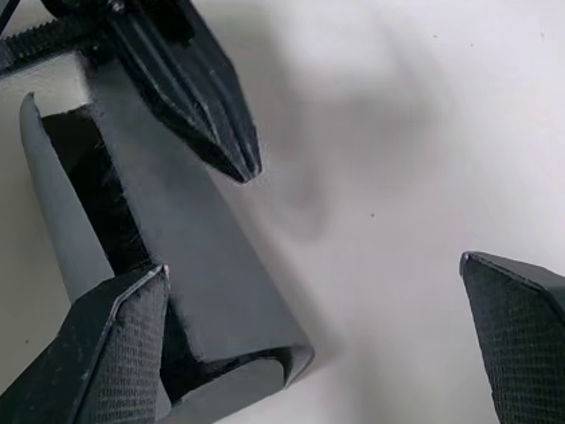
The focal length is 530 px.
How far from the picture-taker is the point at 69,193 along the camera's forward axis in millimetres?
180

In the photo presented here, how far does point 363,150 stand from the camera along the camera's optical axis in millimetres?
258

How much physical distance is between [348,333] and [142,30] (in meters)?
0.126

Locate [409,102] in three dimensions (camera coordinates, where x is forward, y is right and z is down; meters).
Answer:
(0.285, 0.066, -0.056)

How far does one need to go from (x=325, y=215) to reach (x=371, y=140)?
5.5 centimetres

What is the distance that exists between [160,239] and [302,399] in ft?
0.234

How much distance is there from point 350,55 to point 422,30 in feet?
0.177

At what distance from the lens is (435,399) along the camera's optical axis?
178mm

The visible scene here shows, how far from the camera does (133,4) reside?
0.589 feet

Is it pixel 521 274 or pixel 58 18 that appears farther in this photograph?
pixel 58 18

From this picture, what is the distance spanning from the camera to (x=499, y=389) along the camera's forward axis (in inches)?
3.44

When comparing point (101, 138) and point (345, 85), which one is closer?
point (101, 138)

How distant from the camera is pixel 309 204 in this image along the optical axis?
0.234 metres

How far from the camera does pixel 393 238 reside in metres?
0.224

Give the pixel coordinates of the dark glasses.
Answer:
[98, 173]

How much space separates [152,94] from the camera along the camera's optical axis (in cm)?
17.3

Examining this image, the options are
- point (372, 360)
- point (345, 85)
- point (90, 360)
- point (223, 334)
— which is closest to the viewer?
point (90, 360)

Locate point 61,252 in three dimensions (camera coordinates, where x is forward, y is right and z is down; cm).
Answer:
(18.0, -7.6, 1.4)
